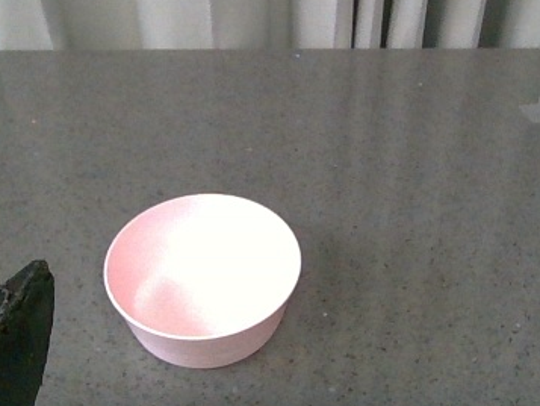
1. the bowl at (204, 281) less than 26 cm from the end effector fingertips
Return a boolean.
False
